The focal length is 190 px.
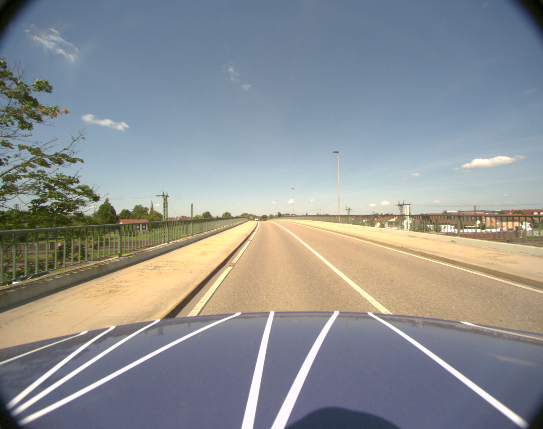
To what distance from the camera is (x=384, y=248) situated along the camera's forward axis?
843cm

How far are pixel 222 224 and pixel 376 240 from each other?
12.3 m

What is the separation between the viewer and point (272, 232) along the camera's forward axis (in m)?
17.2

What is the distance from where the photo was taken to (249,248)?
9.61m

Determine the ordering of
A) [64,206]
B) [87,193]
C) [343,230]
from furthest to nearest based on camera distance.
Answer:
[343,230] → [64,206] → [87,193]

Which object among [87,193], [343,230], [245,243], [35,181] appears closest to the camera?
[35,181]

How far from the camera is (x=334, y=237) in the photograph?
40.8 feet

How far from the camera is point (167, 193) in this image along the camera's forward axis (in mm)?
31284

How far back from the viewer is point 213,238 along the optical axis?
12132 mm

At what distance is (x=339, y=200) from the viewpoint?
21537mm

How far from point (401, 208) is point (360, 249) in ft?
113

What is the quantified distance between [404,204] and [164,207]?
138ft

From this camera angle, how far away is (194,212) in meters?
48.2

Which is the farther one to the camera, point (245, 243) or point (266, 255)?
point (245, 243)

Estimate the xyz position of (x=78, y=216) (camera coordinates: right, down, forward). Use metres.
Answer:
(-6.59, 0.01, 6.46)

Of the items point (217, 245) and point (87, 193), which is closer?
point (87, 193)

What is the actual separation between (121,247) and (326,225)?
19.8m

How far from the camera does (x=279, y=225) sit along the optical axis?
27.1m

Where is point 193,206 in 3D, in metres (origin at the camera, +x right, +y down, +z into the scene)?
(-20.10, -2.46, 48.23)

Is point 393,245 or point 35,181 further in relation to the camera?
point 393,245

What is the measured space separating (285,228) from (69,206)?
1766 cm

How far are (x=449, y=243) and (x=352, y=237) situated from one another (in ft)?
14.8

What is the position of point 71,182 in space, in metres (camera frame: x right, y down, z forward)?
(-6.20, -1.05, 5.88)
